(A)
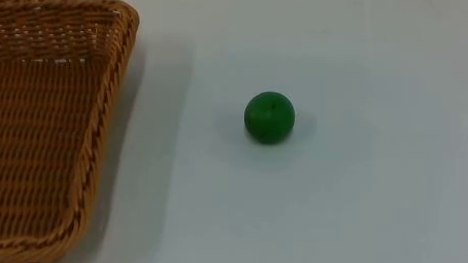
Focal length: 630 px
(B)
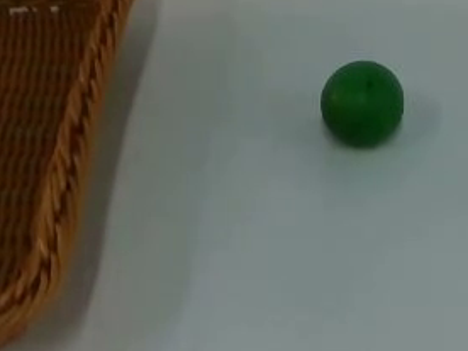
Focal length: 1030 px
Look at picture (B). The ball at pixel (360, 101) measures 0.042 m across.
